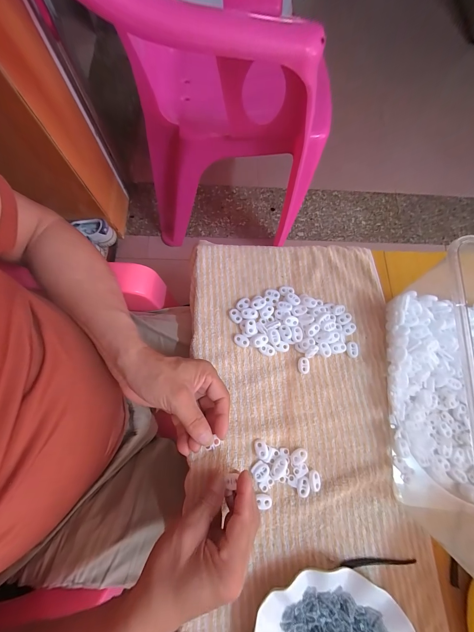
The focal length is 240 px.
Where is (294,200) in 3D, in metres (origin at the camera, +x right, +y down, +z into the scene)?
(0.165, -0.331, 0.684)

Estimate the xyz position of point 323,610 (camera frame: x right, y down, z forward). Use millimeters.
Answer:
(92, 313, 255)

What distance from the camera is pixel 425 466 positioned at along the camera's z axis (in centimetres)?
30.2

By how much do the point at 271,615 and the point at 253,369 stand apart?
25.5 cm

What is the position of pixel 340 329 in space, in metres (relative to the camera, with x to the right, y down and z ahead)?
(0.148, 0.019, 0.344)

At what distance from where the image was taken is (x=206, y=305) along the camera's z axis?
1.148ft

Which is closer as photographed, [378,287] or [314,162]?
[378,287]

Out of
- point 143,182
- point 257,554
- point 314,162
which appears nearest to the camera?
point 257,554

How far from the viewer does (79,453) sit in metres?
0.252

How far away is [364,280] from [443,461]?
0.258m

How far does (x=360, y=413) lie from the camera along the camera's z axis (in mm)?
323

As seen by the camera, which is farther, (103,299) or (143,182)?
(143,182)

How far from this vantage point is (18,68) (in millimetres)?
437

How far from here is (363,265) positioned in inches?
14.80

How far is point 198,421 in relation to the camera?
24.8 cm

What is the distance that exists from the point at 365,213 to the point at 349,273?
33.22 inches

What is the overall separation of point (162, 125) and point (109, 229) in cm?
36.7

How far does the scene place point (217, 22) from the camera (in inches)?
12.39

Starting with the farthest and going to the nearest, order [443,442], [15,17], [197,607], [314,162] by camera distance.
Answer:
[314,162] > [15,17] > [443,442] > [197,607]

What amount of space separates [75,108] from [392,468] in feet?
3.217

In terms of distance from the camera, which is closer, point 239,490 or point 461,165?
point 239,490

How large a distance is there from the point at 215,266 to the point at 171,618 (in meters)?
0.363

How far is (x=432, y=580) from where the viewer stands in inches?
11.01
